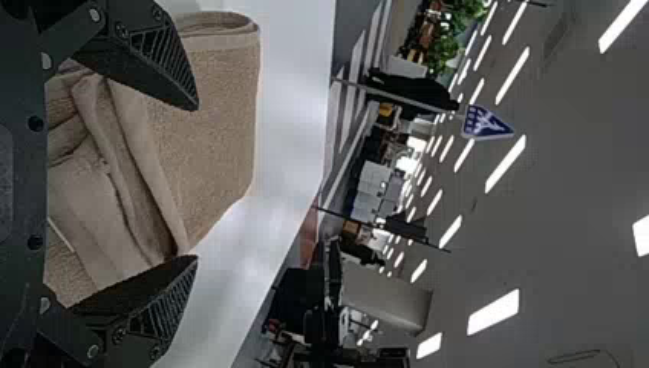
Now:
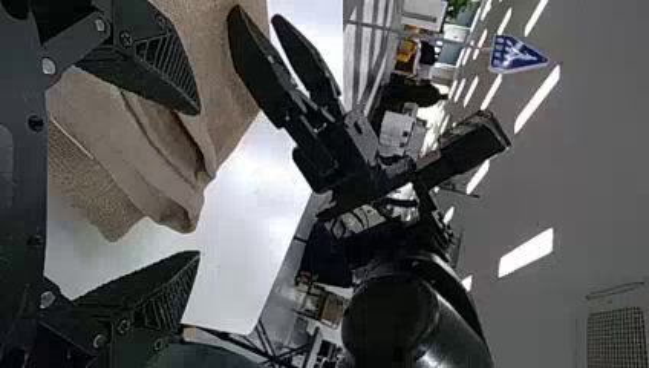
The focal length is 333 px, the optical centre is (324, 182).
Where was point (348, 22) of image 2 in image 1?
[334, 79]
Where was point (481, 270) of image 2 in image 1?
[452, 327]
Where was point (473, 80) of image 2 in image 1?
[449, 138]
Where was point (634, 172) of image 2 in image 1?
[590, 240]
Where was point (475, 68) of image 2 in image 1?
[450, 128]
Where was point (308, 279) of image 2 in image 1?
[275, 327]
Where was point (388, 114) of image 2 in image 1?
[367, 164]
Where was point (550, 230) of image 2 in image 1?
[516, 291]
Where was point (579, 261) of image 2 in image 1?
[543, 324]
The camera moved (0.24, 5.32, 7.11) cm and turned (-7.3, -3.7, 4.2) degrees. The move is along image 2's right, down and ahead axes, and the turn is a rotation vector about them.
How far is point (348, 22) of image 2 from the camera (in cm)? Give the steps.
In image 1: (334, 79)
Lens distortion: small
Without the rotation = (334, 79) rotated by (7.3, 3.7, -4.2) degrees = (347, 29)
Shift in y = 29 - 22 = 7 px, too small to triangulate
Estimated depth: about 360.0 cm
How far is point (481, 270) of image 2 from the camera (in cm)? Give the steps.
In image 1: (452, 327)
Lens distortion: small
Without the rotation = (452, 327) rotated by (7.3, 3.7, -4.2) degrees = (480, 272)
Shift in y = 272 - 270 = 2 px, too small to triangulate
Estimated depth: about 493.0 cm
